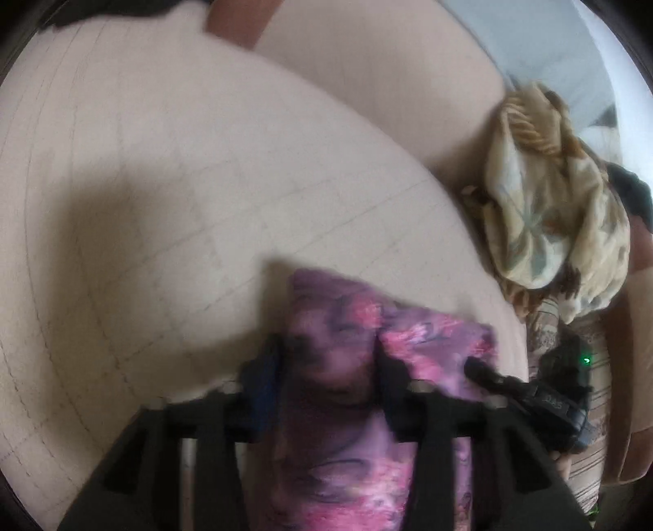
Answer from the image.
Is distance camera to the spot at (256, 228) smaller than 0.21 metres? (Y/N) -> Y
Is distance camera to the spot at (339, 431) smaller than 0.2 metres? (Y/N) -> Y
Is distance camera to the spot at (227, 280) smaller than 0.2 metres? (Y/N) -> Y
Is distance camera to the spot at (254, 183) smaller than 0.06 metres? (Y/N) -> N
Is distance camera to the spot at (437, 279) smaller than 0.1 metres? (Y/N) -> N
Is distance camera to the spot at (440, 121) smaller than 0.62 metres? (Y/N) -> Y
depth from camera for the spot at (395, 75) -> around 0.224 metres
How much distance lies between the spot at (256, 228) and the spot at (339, 431), point to point? -> around 0.108 metres
